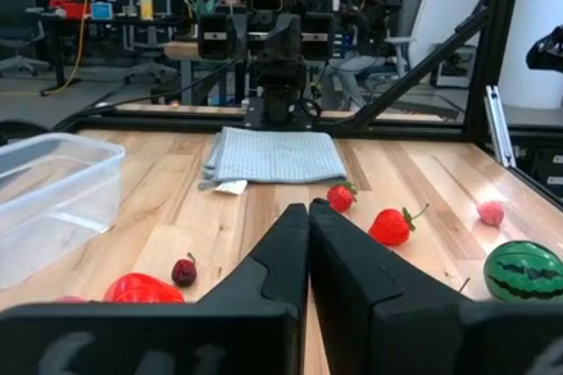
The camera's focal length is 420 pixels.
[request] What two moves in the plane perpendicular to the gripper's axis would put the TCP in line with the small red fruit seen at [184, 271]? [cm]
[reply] left by 8.5cm and down by 17.4cm
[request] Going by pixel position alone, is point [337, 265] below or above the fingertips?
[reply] below
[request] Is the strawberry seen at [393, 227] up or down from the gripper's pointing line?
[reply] down
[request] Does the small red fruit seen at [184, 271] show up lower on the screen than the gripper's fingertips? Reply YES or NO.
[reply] YES
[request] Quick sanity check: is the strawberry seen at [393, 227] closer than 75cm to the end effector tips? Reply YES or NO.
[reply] YES
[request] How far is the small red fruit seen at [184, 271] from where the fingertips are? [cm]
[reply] 29.0cm
